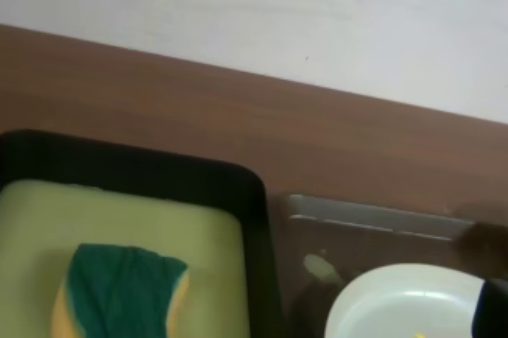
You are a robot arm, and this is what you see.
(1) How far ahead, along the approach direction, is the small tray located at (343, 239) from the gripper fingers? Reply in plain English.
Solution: Along where the gripper points, the separation between its tips and the small tray located at (343, 239) is 24.5 cm.
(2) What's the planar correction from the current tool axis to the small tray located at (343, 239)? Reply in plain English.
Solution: In the gripper's frame, pointing the fingers straight at the small tray located at (343, 239) calls for a shift of 8.9 cm to the right and 17.5 cm down.
